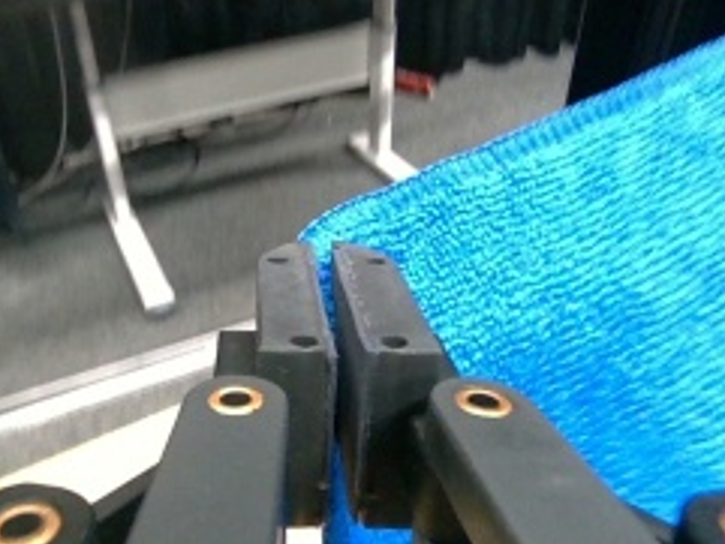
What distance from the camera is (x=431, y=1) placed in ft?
7.258

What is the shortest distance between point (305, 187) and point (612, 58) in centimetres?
78.3

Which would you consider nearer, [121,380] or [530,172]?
[530,172]

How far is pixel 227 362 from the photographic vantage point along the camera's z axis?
3.45 inches

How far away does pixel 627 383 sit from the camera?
0.523ft

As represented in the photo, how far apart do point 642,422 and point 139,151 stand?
1.955 m

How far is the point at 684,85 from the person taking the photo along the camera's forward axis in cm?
17.6

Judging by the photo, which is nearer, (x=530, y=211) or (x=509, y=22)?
(x=530, y=211)

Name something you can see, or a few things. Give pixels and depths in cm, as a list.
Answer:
- cloth [672, 293]: 16.9 cm

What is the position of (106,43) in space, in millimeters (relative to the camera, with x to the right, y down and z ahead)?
(-648, -582, 1568)

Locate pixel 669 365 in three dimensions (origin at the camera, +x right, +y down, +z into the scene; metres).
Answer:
(0.071, 0.022, 0.167)

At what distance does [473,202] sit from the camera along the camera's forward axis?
0.497 ft

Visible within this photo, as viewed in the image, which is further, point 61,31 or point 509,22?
point 509,22

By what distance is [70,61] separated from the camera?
1.623 m

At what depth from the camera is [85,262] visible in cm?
149.8

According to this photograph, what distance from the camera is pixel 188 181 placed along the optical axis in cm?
180.1

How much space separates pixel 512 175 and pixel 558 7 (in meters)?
2.508

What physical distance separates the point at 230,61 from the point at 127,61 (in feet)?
1.052
